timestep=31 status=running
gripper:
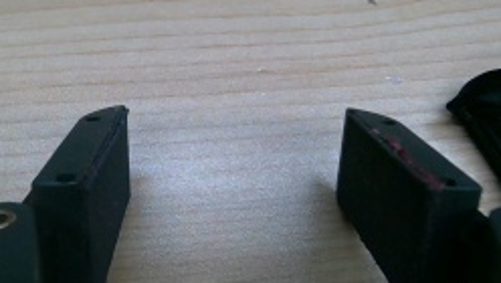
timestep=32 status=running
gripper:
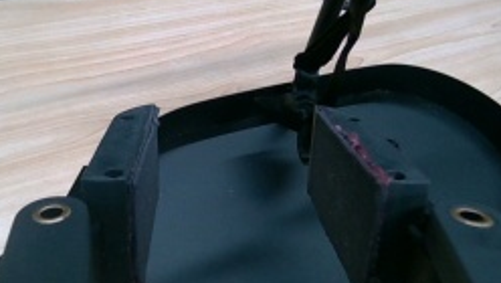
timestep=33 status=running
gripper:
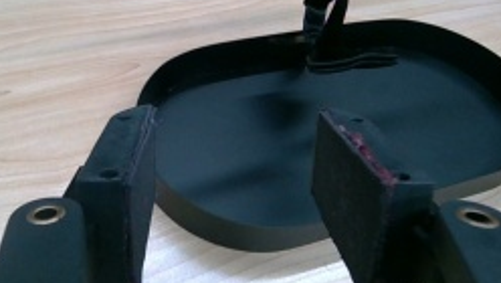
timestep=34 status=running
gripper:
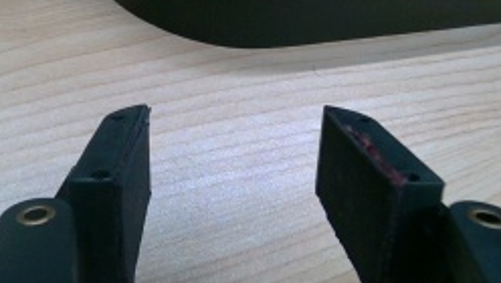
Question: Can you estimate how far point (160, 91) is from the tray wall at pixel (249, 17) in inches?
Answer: approximately 1.8 in

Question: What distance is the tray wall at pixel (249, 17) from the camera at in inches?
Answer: approximately 6.8 in

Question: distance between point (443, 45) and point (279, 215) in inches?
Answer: approximately 5.1 in

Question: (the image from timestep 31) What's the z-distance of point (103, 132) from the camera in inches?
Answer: approximately 3.1 in

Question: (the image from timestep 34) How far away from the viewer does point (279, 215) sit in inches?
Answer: approximately 6.0 in

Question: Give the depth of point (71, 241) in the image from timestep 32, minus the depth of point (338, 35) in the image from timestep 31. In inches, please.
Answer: -3.1 in

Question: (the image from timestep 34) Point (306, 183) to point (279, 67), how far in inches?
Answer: approximately 2.1 in

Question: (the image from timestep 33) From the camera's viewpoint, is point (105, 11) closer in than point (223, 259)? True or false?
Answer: false

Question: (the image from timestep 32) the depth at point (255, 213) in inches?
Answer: approximately 11.1 in

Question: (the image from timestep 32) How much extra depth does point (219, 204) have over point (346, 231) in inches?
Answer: approximately 7.6 in

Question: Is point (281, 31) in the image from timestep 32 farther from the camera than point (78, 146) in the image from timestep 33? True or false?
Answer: true

